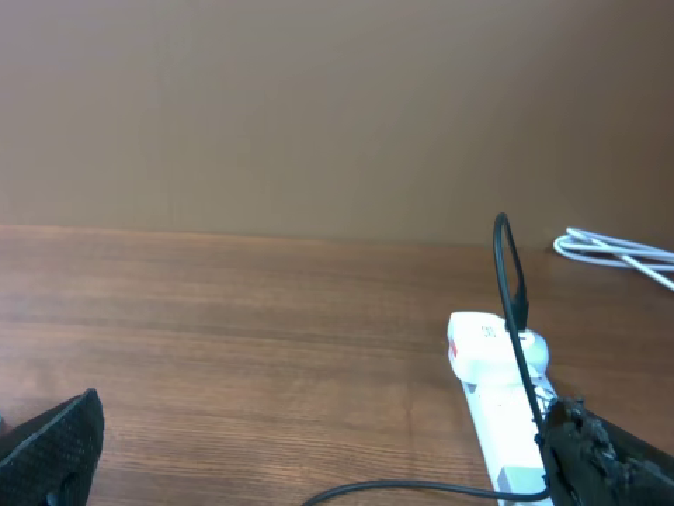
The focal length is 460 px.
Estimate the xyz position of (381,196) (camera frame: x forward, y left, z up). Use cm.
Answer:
(62.7, -6.0, 7.8)

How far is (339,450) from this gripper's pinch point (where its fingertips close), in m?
0.25

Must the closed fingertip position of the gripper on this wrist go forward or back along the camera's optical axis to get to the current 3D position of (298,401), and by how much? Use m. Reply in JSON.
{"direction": "forward", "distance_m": 0.265}

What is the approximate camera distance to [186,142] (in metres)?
0.59

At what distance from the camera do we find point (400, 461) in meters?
0.31

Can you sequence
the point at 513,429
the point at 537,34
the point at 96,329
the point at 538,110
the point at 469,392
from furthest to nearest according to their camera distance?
the point at 538,110 → the point at 537,34 → the point at 96,329 → the point at 469,392 → the point at 513,429

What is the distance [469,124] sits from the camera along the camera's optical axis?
1.921ft

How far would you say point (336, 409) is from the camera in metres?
0.35

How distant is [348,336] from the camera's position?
0.44 metres

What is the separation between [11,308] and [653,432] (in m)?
0.58

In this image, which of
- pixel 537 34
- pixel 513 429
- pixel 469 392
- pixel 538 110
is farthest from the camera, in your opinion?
pixel 538 110

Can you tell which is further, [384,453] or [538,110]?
[538,110]

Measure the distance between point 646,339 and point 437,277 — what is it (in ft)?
0.72

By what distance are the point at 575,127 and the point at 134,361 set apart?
57.9 centimetres

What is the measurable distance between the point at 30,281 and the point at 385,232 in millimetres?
445

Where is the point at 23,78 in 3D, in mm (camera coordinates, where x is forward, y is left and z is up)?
(556, 395, 220)

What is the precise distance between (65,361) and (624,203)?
696 millimetres

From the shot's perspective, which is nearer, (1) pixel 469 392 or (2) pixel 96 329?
(1) pixel 469 392

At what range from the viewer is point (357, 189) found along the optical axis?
62.2cm

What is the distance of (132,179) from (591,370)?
58.5 cm

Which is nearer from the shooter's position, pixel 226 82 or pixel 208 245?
pixel 226 82

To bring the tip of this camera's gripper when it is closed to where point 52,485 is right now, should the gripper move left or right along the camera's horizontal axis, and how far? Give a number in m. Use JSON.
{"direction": "left", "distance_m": 0.046}

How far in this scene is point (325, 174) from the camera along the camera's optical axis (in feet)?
2.01

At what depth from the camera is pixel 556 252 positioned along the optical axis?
0.65m

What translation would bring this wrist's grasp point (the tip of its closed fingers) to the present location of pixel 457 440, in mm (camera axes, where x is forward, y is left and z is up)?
(238, -90, -102)

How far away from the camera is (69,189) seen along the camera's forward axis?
62.0 centimetres

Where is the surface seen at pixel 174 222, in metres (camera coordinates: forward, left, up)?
(0.643, 0.232, 0.043)
